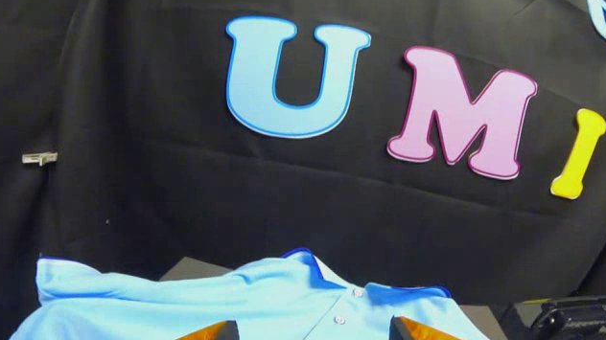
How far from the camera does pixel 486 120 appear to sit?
2.202 feet

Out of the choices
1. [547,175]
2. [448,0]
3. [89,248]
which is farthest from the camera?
[89,248]

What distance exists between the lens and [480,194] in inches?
28.10

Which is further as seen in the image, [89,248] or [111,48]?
[89,248]

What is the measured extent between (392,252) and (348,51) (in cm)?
58.2

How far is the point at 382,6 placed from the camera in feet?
2.091

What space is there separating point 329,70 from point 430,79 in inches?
9.35

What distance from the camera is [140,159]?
74.5cm

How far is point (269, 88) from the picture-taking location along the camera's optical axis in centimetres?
69.0

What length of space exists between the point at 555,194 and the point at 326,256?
0.699 m

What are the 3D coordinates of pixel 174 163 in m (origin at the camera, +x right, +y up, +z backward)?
(-0.320, 0.023, -0.742)

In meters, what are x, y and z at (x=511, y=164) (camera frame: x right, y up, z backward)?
(0.537, 0.028, -0.687)

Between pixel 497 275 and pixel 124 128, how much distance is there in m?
1.152

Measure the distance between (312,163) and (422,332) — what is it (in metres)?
0.624

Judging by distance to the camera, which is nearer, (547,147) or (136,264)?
(547,147)

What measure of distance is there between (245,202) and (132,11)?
0.672 metres

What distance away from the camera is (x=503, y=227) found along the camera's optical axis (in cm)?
72.5

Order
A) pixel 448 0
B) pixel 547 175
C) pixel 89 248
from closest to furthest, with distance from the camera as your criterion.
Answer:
pixel 448 0 → pixel 547 175 → pixel 89 248

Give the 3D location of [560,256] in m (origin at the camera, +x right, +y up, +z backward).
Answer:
(0.834, -0.302, -0.727)

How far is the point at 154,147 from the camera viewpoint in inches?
28.94

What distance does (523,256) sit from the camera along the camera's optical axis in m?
0.737

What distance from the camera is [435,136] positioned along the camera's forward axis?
2.296 ft
